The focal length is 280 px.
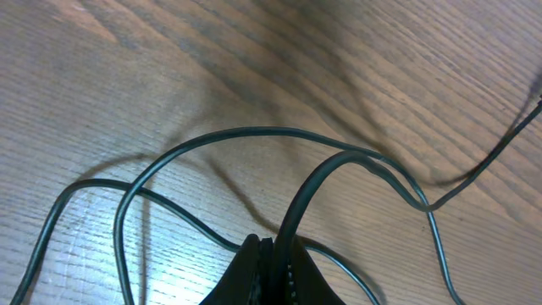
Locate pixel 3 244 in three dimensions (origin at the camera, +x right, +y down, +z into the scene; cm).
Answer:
(-15.4, 5.2, 15.6)

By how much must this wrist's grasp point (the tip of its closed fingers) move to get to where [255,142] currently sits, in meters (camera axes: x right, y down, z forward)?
(-0.011, -0.041, 0.091)

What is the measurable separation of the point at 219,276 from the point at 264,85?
5.25 inches

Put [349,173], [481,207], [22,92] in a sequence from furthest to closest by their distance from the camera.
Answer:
[481,207] > [349,173] > [22,92]

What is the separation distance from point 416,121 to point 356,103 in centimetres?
5.4

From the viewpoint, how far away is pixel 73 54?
0.512ft

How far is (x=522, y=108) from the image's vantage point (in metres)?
0.240

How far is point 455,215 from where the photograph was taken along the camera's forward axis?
0.233m

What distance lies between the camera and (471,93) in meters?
0.226

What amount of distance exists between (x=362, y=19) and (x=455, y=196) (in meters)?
0.164

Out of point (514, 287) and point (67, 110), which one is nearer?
point (67, 110)

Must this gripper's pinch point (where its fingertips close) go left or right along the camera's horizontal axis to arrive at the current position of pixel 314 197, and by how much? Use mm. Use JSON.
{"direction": "right", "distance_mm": 31}

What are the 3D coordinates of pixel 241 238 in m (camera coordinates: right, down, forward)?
(-0.022, 0.059, 0.190)

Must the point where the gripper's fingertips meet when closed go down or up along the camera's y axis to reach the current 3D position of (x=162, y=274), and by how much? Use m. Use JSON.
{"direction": "down", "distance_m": 0.046}

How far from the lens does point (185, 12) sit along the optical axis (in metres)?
0.168

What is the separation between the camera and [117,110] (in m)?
0.164

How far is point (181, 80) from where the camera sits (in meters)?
0.171

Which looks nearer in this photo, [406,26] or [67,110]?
[67,110]

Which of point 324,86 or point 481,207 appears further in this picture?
point 481,207

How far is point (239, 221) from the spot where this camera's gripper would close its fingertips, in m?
0.097

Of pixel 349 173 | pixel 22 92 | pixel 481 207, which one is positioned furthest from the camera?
pixel 481 207

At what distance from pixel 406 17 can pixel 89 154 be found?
0.237 meters

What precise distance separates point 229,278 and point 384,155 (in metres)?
0.176

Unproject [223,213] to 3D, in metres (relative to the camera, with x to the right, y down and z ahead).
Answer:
(-0.034, 0.041, 0.185)

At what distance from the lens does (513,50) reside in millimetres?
232

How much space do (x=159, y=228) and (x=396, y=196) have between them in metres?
0.176

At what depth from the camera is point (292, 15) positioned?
0.184 metres
